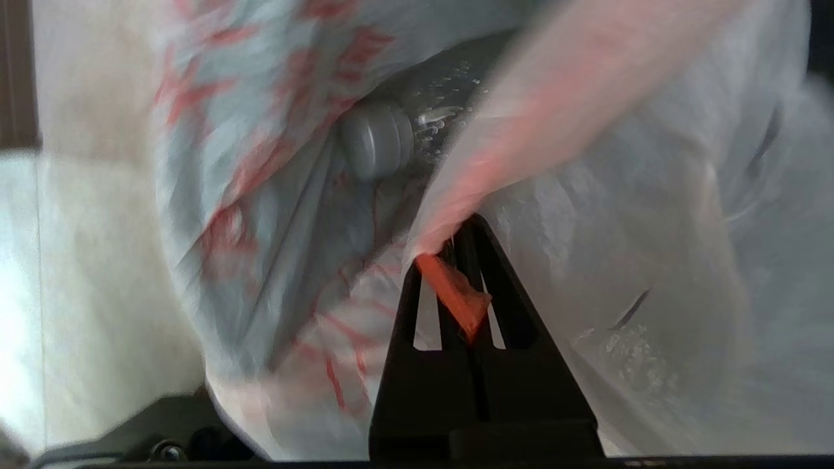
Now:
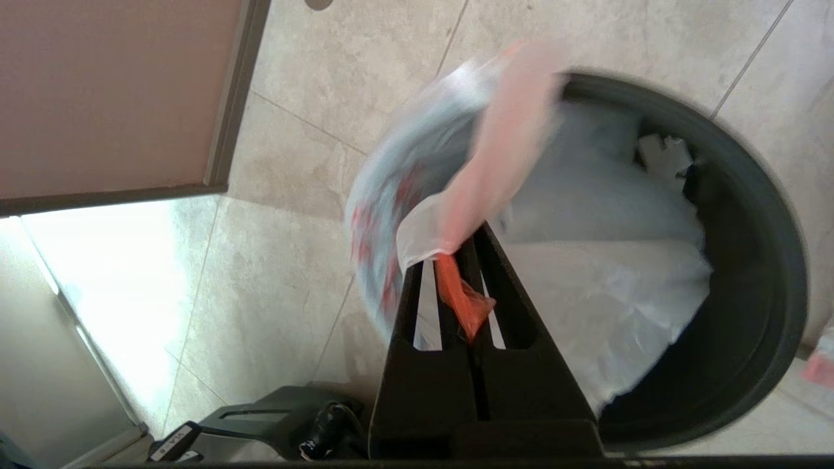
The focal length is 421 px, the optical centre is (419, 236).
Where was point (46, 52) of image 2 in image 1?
out of view
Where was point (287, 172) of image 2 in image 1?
[114, 113]
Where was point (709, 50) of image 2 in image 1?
out of view
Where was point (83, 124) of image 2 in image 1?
out of view
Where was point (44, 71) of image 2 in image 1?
out of view
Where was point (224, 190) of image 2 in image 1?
[38, 145]
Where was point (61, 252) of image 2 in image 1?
out of view
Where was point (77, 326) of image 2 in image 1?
out of view
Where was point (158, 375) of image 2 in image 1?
[21, 394]
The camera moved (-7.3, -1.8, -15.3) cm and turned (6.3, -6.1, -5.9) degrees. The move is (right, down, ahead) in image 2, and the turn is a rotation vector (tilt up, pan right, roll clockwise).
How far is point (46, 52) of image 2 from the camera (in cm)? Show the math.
Same point in image 1: out of view, so can't triangulate
Estimated depth ≈ 46.0 cm
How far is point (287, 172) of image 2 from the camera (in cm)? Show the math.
Same point in image 1: (114, 113)
Lens distortion: small
With the camera's turn undone = (114, 113) rotated by (-6.3, 6.1, 5.9) degrees = (195, 143)
Shift in x = 195 - 287 = -92 px
Pixels from centre = 195 - 419 = -224 px
Depth = (focal length · move right - pixels from centre · move ahead) / shift = (421 · (-7.3) - (-224) · (-15.3)) / (-92) = (-3073.3 - 3427.2) / (-92) = -6500.5 / (-92) = 70.7 cm
